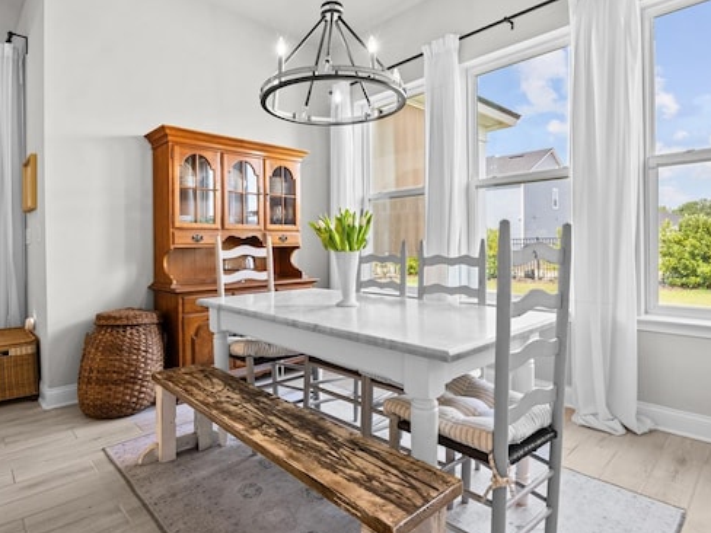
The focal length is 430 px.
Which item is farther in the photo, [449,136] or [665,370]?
[449,136]

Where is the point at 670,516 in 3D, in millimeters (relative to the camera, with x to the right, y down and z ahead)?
(1226, 977, 1795)

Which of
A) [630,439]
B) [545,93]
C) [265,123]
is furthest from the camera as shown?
[265,123]

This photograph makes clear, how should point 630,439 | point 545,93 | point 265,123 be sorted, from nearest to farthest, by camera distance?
point 630,439, point 545,93, point 265,123

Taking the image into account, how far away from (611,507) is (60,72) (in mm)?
3875

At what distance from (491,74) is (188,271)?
114 inches

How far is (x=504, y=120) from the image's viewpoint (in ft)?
11.2

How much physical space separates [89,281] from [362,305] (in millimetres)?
2034

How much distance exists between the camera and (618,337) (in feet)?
8.63

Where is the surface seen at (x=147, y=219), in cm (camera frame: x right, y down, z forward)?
(-160, -36, 314)

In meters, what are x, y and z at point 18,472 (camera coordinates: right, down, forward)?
(-1.62, 0.99, 1.94)

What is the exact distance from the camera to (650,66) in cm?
269

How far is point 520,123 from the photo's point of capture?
10.9 ft

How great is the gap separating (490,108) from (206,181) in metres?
2.34

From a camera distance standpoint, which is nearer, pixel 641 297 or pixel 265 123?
pixel 641 297

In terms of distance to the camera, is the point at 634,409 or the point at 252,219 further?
the point at 252,219

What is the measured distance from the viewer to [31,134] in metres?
2.97

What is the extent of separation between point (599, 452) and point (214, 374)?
80.0 inches

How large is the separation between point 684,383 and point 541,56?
2.34m

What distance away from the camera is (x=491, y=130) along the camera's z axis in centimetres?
351

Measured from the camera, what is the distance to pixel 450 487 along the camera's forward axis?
1166 mm

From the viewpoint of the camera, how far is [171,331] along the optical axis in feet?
9.73

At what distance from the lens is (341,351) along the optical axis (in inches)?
62.3
